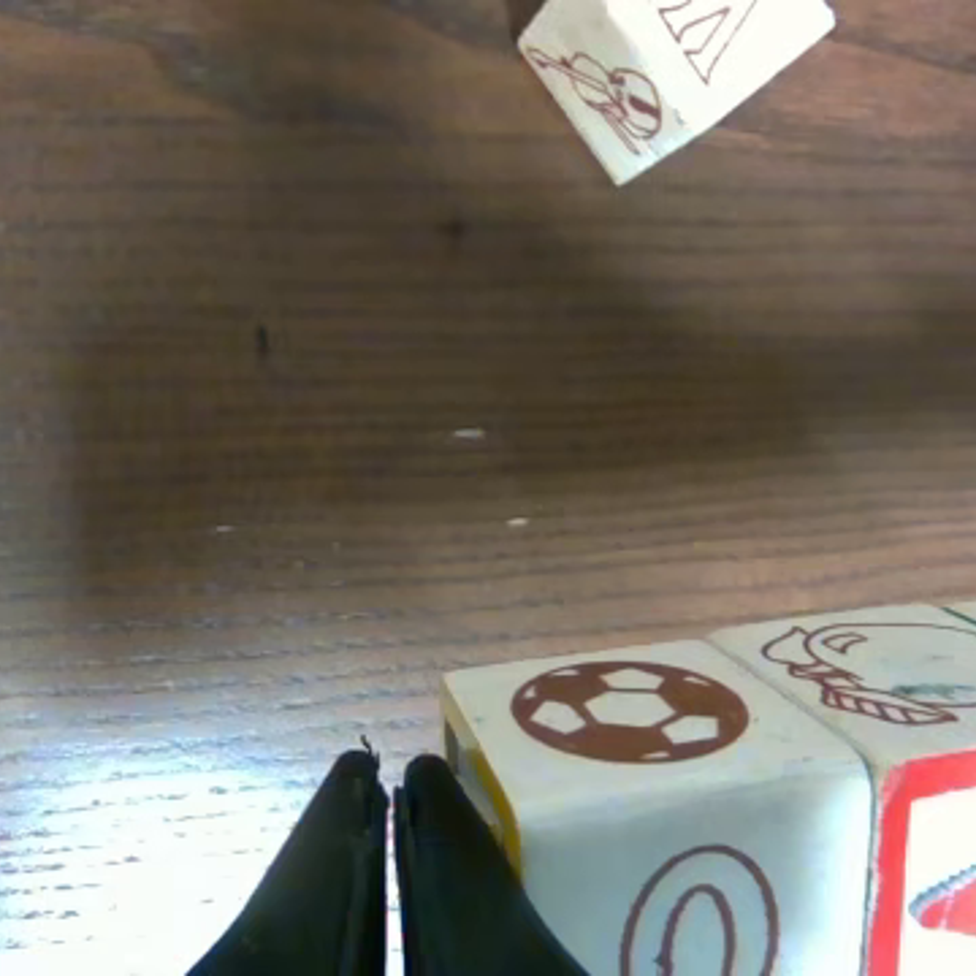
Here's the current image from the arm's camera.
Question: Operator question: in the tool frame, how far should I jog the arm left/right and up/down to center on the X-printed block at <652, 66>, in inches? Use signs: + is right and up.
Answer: (1.5, 2.8)

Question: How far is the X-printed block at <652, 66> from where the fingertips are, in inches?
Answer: 4.2

